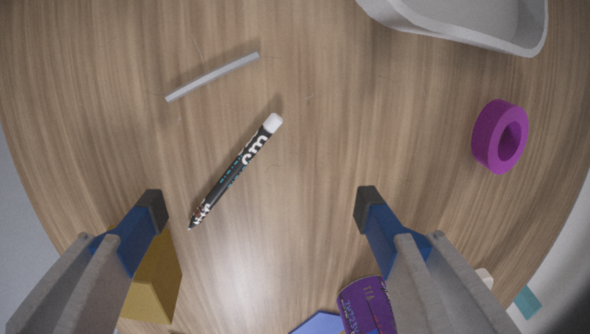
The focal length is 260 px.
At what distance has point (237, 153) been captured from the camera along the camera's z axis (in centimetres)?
13.9

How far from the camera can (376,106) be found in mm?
138

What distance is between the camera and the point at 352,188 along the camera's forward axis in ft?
0.527

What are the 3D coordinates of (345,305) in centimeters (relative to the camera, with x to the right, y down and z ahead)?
(4.4, 11.5, 19.0)

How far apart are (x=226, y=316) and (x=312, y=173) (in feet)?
0.554

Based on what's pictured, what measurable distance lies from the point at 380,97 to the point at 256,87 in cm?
6.9

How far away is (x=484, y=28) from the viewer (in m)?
0.120

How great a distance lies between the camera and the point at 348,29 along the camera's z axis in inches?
4.61

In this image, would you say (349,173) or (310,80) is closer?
(310,80)

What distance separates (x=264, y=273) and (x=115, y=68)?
0.569 ft

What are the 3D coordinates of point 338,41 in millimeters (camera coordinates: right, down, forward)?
(23, -64, 119)

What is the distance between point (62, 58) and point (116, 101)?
0.160 ft

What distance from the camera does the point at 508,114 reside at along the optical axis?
0.132 metres

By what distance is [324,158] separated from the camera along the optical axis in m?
0.148

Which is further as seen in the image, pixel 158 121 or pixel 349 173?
pixel 349 173

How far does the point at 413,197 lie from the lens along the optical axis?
17.3 cm
